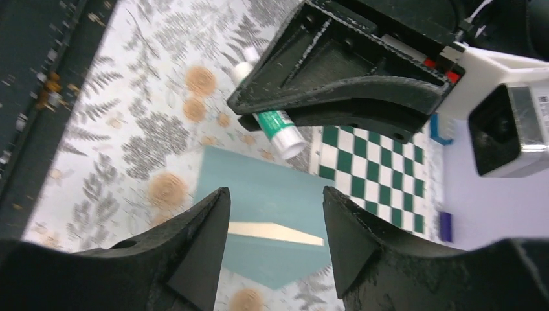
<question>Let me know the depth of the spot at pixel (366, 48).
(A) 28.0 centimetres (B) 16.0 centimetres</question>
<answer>(B)</answer>
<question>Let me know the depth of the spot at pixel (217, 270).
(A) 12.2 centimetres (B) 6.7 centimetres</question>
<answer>(A)</answer>
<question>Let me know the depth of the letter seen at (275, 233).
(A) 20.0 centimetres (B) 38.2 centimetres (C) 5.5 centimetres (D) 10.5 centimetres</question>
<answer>(B)</answer>
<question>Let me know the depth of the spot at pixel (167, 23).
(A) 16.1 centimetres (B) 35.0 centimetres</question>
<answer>(B)</answer>
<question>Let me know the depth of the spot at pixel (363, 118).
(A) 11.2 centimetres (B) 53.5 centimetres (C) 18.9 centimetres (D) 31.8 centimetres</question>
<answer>(C)</answer>
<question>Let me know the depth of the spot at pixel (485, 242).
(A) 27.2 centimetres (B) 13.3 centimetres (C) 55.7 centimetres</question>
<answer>(C)</answer>
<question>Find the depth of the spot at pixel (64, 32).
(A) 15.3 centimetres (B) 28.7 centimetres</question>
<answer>(B)</answer>
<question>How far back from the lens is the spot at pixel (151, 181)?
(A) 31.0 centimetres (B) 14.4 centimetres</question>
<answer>(A)</answer>
